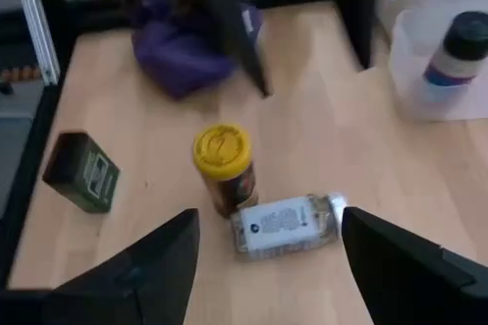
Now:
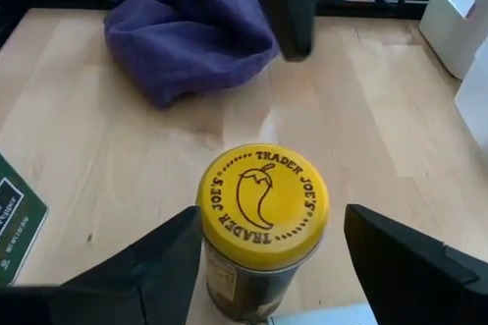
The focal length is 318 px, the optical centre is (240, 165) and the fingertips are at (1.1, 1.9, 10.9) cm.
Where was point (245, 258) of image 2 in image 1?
[214, 174]
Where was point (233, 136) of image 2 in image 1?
[225, 112]
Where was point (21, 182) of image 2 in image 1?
[105, 156]
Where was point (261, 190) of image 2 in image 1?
[218, 145]
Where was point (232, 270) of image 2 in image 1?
[215, 183]
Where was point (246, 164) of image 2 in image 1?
[212, 134]
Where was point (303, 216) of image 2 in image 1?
[236, 153]
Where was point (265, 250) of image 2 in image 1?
[223, 169]
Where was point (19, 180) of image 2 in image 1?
[104, 155]
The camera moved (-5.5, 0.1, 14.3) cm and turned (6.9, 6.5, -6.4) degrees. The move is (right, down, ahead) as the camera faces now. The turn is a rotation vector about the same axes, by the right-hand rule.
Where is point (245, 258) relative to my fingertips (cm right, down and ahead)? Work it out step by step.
Match in image 1: (214, 174)
Lens distortion: small
With the camera's turn undone = (214, 174) rotated by (-6.9, -6.5, 6.4) degrees = (174, 208)
Disparity in x = 174 - 245 = -71 px
Pixels from centre = 174 - 240 = -66 px
Depth = (focal length · move right - pixels from centre · move ahead) / disparity = (318 · (-5.5) - (-66) · 14.3) / (-71) = (-1749 - (-943.8)) / (-71) = -805.2 / (-71) = 11.3 cm
Right of the camera = (x - centre x) · depth / focal length = (245 - 240) · 11.3 / 318 = 0.2 cm
Down from the camera = (y - centre y) · depth / focal length = (258 - 165) · 11.3 / 318 = 3.3 cm
Offset = (right, down, depth) - fingertips = (0.2, 3.3, 11.3) - (1.1, 1.9, 10.9) = (-0.9, 1.4, 0.4) cm
Is that point where the fingertips would close? maybe
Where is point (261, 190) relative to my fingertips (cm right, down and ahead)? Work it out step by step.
Match in image 1: (218, 145)
Lens distortion: small
With the camera's turn undone = (218, 145) rotated by (-6.9, -6.5, 6.4) degrees = (182, 179)
Disparity in x = 182 - 261 = -79 px
Pixels from centre = 182 - 240 = -58 px
Depth = (focal length · move right - pixels from centre · move ahead) / disparity = (318 · (-5.5) - (-58) · 14.3) / (-79) = (-1749 - (-829.4)) / (-79) = -919.6 / (-79) = 11.6 cm
Right of the camera = (x - centre x) · depth / focal length = (261 - 240) · 11.6 / 318 = 0.8 cm
Down from the camera = (y - centre y) · depth / focal length = (190 - 165) · 11.6 / 318 = 0.9 cm
Offset = (right, down, depth) - fingertips = (0.8, 0.9, 11.6) - (1.1, 1.9, 10.9) = (-0.3, -1.0, 0.7) cm
Is that point where the fingertips would close? maybe
